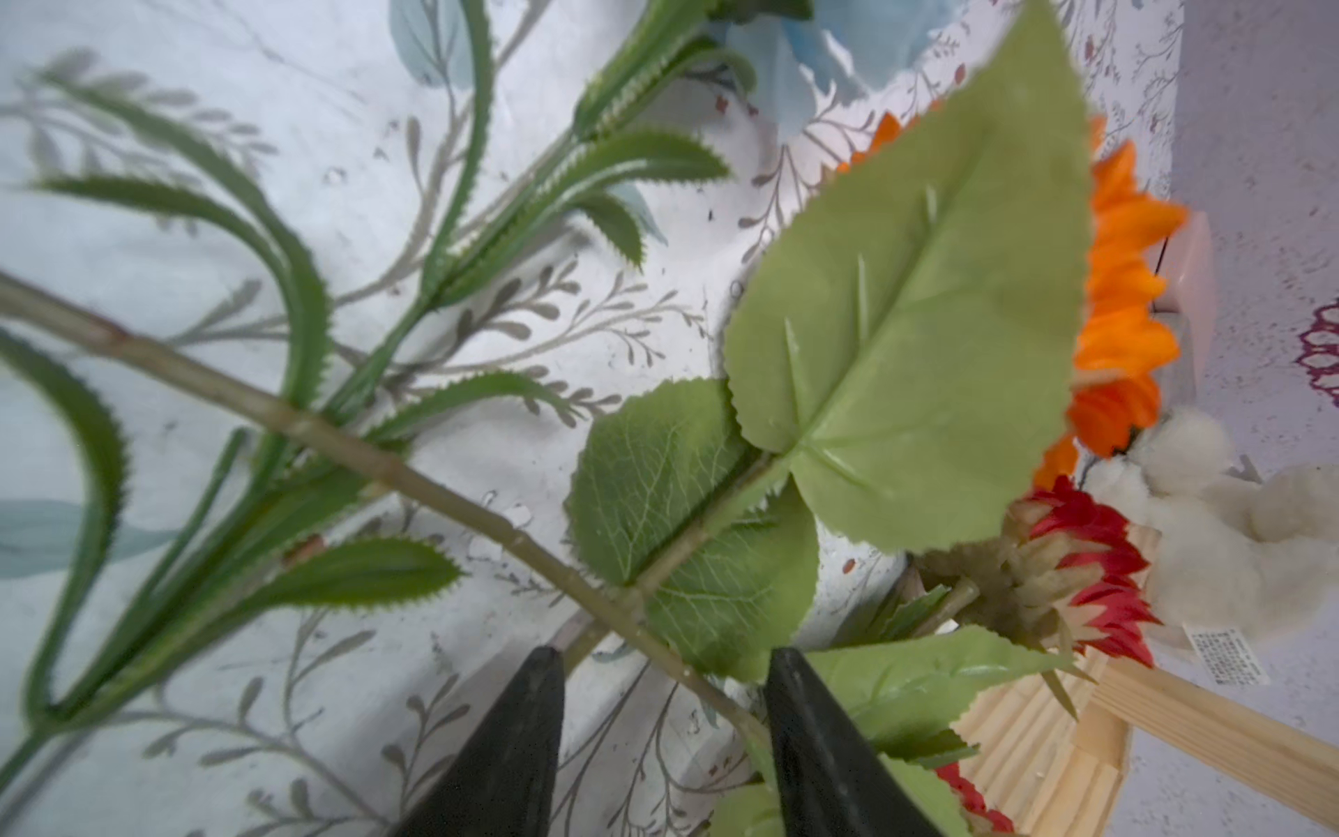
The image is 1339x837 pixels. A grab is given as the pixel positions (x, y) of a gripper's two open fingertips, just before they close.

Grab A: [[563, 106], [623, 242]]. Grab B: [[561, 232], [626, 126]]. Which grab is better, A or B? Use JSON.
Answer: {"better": "A", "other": "too_narrow"}

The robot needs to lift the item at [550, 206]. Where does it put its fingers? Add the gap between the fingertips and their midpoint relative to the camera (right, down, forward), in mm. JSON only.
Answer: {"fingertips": [[563, 89], [620, 252]], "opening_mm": 30, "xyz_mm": [-15, -46, 98]}

